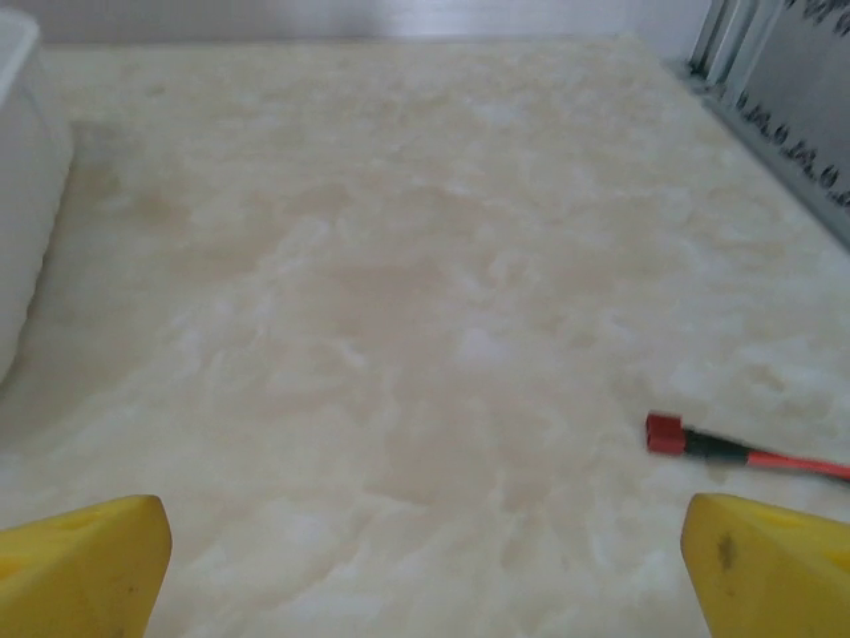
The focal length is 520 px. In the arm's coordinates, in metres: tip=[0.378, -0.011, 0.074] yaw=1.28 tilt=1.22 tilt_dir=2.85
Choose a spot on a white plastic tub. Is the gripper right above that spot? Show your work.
White plastic tub: pixel (36, 149)
Going straight down, the gripper lands at: (427, 623)
Gap right in the picture ≈ -0.170 m
Gap up in the picture ≈ 0.173 m
Picture right, in the arm's axes = (cos(yaw), sin(yaw)) = (cos(1.28), sin(1.28)) = (0.287, 0.958)
Picture up, in the arm's axes = (-sin(yaw), cos(yaw)) = (-0.958, 0.287)
Move = gap right * picture right + gap up * picture up = -0.170 * (0.287, 0.958) + 0.173 * (-0.958, 0.287) = (-0.215, -0.113) m
Target = tip + move = (0.378, -0.011) + (-0.215, -0.113) = (0.163, -0.124) m
Distance to move = sqrt((-0.215)^2 + (-0.113)^2) = 0.243 m
Lined up (within 0.02 m)? 0.243 >= 0.02, so no
